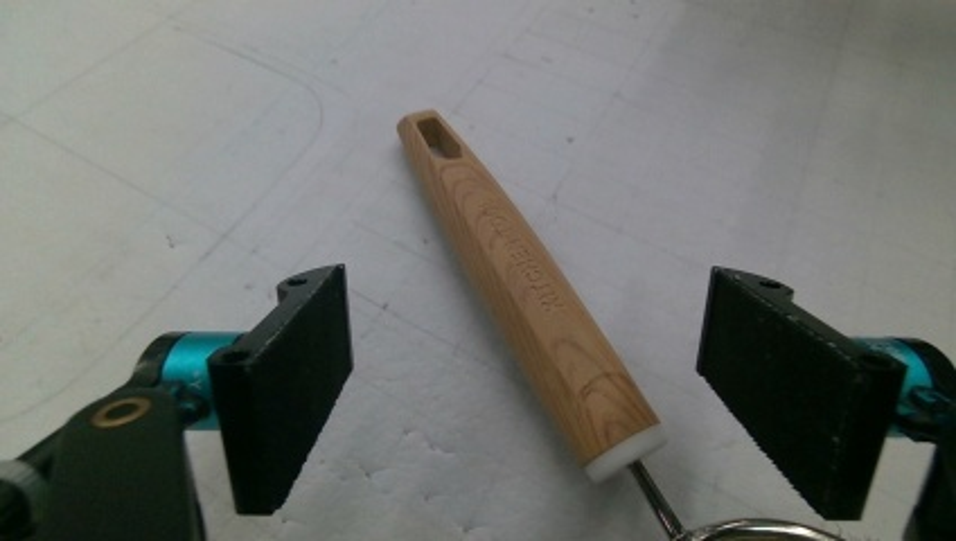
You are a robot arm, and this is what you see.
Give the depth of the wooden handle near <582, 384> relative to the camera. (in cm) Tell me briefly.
Roughly 11.0cm from the viewpoint.
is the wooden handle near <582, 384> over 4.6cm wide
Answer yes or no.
No
